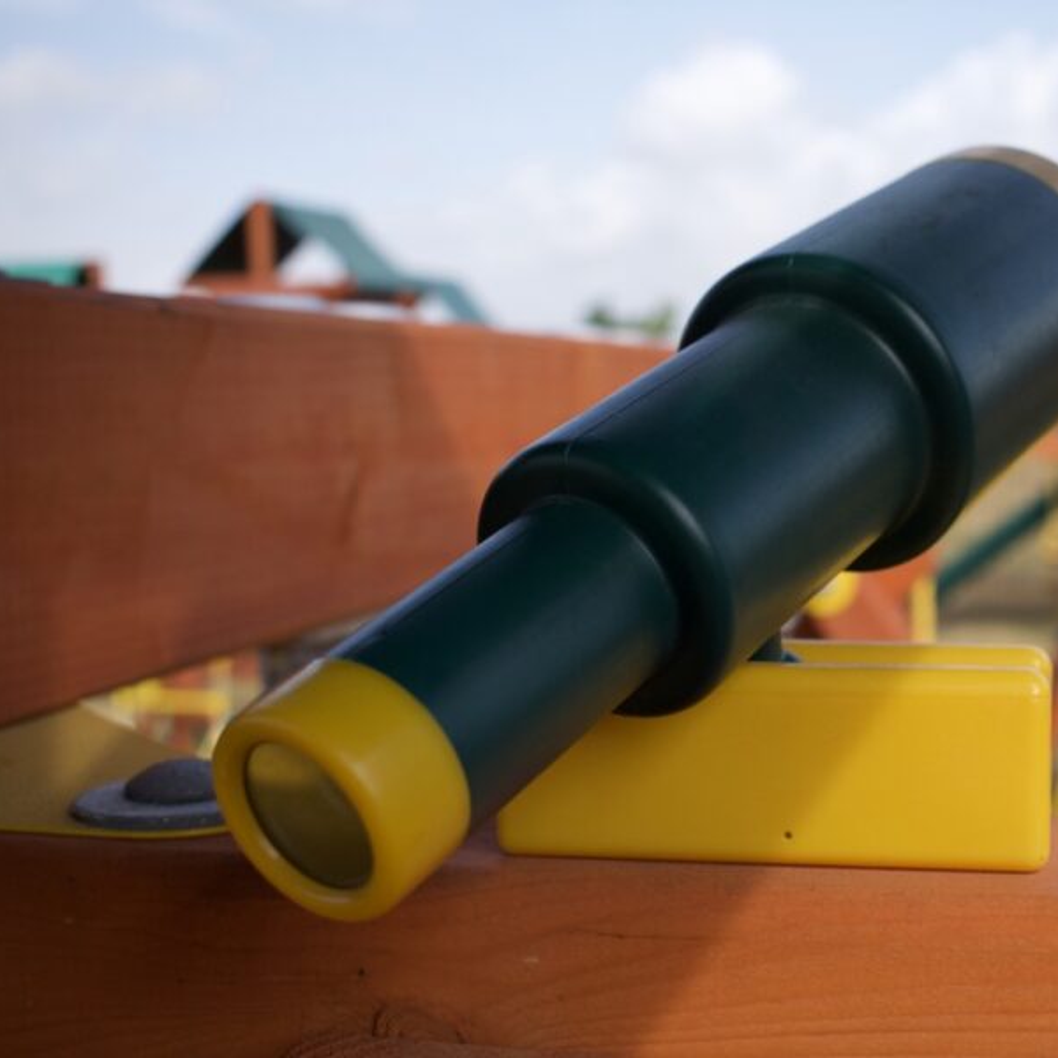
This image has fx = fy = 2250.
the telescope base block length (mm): 152
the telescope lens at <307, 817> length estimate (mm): 41
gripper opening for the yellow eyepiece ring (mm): 55
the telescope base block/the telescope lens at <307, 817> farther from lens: telescope base block
